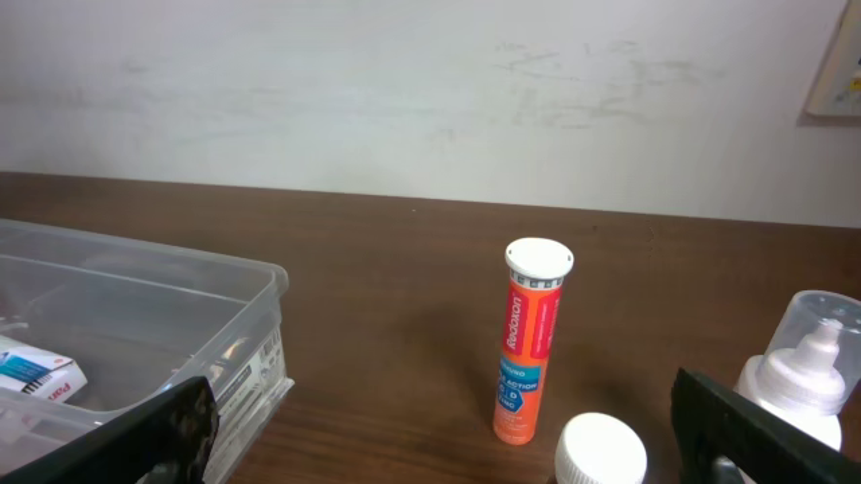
Hey, is the white bottle at (799, 378) within 30 cm of your fingertips right now? Yes or no?
Answer: yes
Should the gripper go up or down in the onboard camera view so it's aimed squarely at the white cap at (599, 449)?
Answer: down
Relative to where the hand is now, is the white cap at (599, 449) left or right?
Answer: right
How far do the arm's fingertips sit from the container at (540, 260), in cm? Just the number.
Answer: 14.0
If I'm looking through this camera, how far away is the white cap at (599, 449), in cm? Just the number.
Answer: 15.1
